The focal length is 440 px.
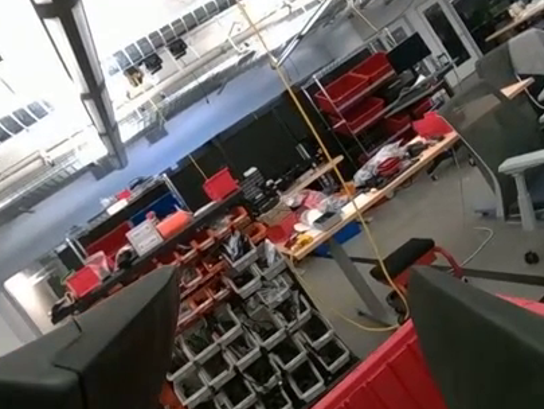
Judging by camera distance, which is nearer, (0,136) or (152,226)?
(152,226)

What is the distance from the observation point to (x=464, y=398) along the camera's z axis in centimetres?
8.5

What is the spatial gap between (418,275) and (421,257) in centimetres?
252.6

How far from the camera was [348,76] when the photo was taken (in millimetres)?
4774

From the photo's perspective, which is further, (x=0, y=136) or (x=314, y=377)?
(x=0, y=136)

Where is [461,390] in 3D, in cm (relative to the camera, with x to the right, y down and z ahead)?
(3.7, 3.6, 8.5)

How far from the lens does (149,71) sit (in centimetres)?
445.9

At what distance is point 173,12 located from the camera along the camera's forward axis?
12.333 ft

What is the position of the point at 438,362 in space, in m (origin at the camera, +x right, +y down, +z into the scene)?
(0.035, 0.033, 0.093)

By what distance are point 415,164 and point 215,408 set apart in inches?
65.13

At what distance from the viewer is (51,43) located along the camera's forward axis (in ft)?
6.778

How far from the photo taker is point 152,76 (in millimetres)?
4473

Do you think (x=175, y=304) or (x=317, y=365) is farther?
(x=317, y=365)

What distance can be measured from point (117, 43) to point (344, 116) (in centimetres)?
234.3

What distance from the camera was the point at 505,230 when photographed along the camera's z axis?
2.783 meters

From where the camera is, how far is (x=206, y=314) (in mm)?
2190

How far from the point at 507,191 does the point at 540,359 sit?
225.8 centimetres

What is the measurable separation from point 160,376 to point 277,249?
7.067 ft

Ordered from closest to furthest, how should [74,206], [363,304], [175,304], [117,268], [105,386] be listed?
[105,386] → [175,304] → [117,268] → [363,304] → [74,206]

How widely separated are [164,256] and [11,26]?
6.695 feet

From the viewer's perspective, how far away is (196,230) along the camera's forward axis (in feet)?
7.071

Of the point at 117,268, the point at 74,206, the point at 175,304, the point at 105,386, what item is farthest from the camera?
the point at 74,206

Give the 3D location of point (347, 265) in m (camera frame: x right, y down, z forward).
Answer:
(0.441, 0.363, 2.611)
